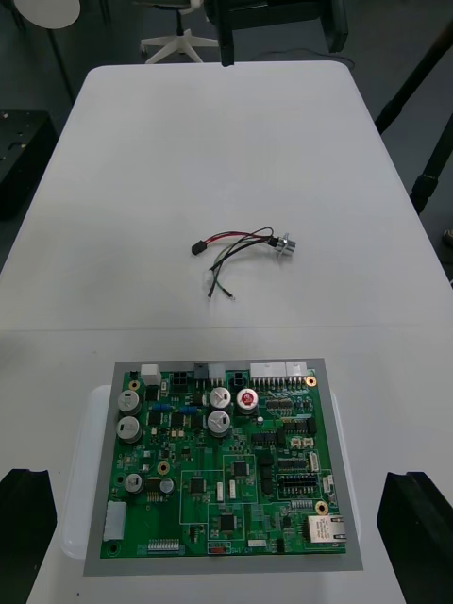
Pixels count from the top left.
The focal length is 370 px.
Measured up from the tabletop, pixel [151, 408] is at 14.5 cm.
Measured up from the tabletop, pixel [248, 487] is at 13.9 cm.
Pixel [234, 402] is 14.5 cm above the tabletop.
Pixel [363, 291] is 0.0 cm above the tabletop.
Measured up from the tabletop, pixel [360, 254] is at 0.0 cm.
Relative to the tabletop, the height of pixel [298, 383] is 14.6 cm.
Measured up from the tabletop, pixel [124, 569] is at 14.0 cm.
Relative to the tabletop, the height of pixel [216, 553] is 14.0 cm.
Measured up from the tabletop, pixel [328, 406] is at 14.3 cm.
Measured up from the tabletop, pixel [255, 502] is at 13.9 cm.
